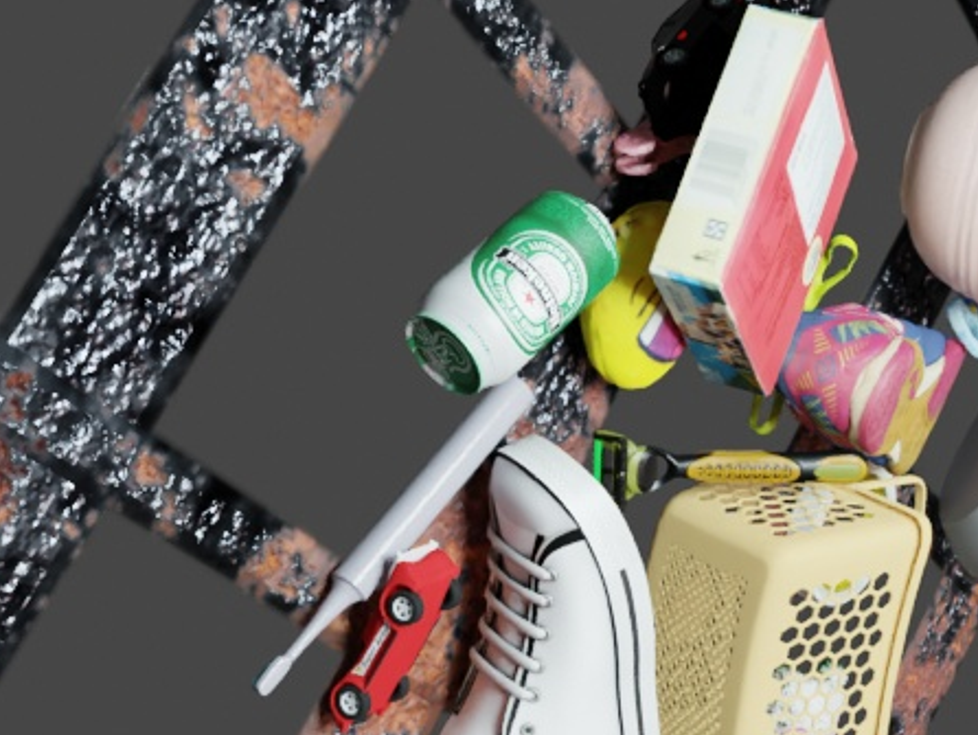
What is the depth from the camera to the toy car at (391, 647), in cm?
91.0
